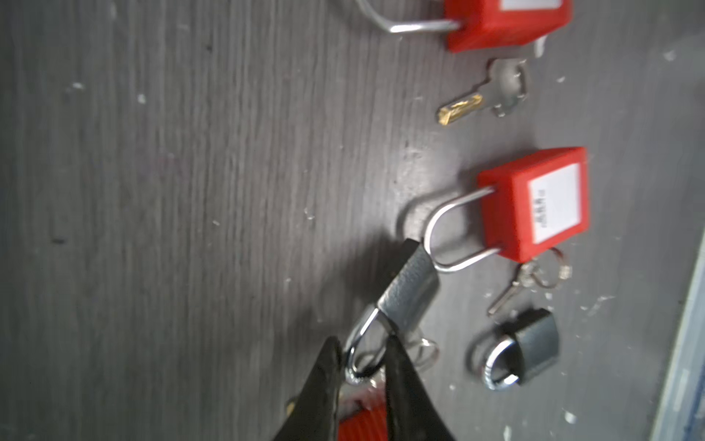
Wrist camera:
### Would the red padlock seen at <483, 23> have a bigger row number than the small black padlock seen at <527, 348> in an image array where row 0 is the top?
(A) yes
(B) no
(B)

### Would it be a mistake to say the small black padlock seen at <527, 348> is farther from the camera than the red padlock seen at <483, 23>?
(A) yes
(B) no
(B)

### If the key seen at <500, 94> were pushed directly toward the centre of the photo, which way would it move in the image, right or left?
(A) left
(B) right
(A)

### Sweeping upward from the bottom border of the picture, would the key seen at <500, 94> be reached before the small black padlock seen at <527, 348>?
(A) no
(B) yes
(A)

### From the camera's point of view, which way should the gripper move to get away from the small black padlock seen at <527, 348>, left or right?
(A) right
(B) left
(B)

